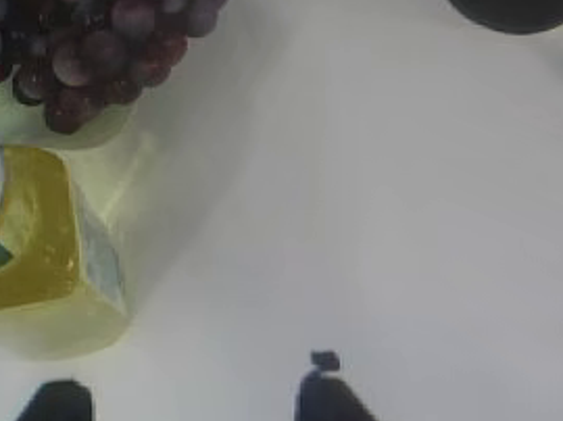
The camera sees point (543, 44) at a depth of 51.2cm.
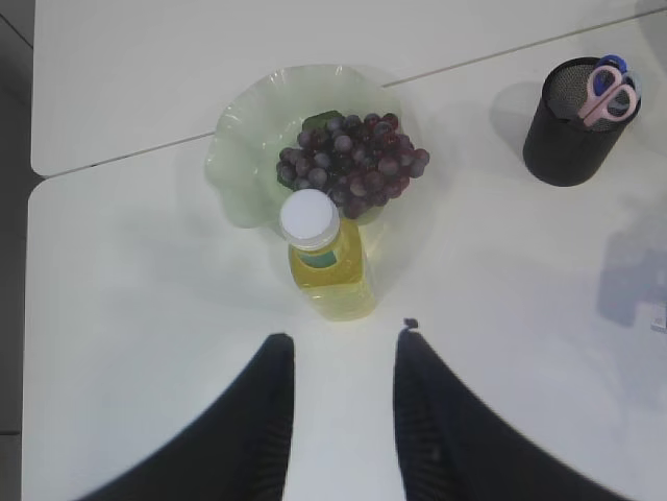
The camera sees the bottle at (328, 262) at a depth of 39.2cm.
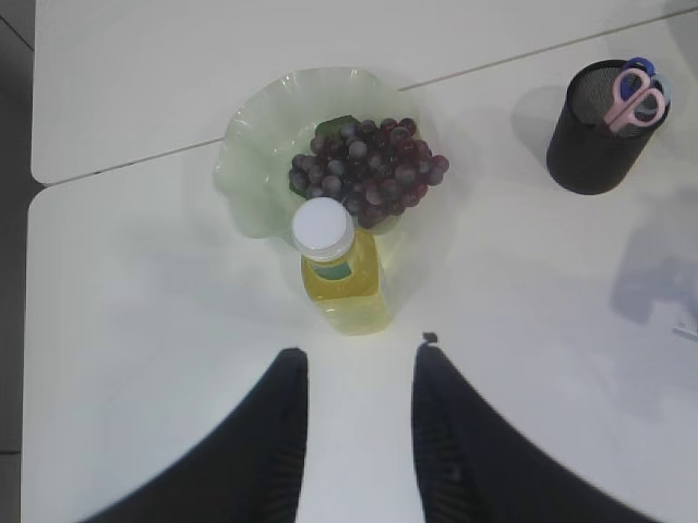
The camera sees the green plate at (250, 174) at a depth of 58.6cm.
